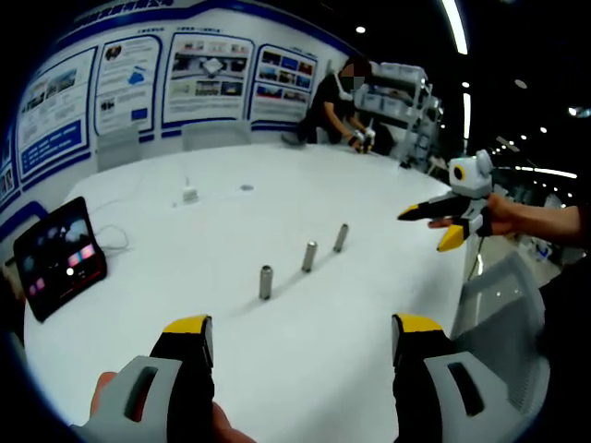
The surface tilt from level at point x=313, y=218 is 0 degrees.
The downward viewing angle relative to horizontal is 32 degrees.
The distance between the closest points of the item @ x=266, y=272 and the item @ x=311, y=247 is 7.3 cm.
